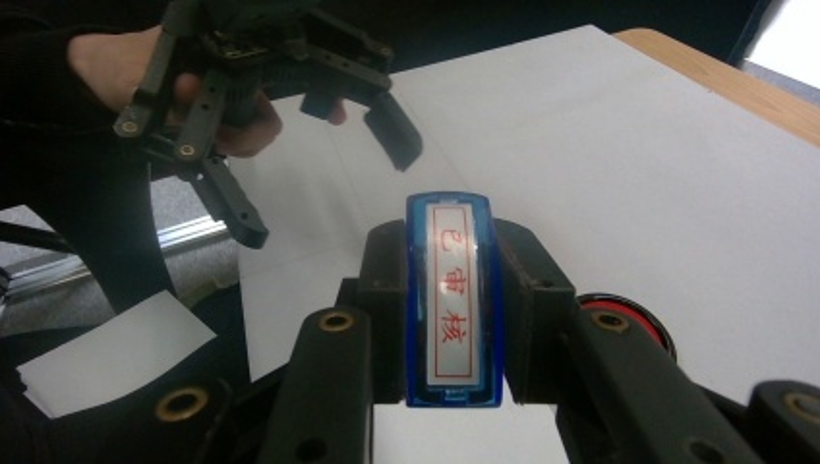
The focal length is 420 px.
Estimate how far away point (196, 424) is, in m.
0.054
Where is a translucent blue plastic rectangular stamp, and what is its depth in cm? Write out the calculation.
Pixel: (453, 294)
Edge pixels: (454, 192), (454, 405)
Size in pixels = 405 - 192 = 213 px
Actual size ≈ 4.7 cm
Depth = focal length × actual size / size in pixels = 420 × 4.7 / 213 = 9.3 cm
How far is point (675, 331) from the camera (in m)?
0.261
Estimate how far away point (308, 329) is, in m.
0.069
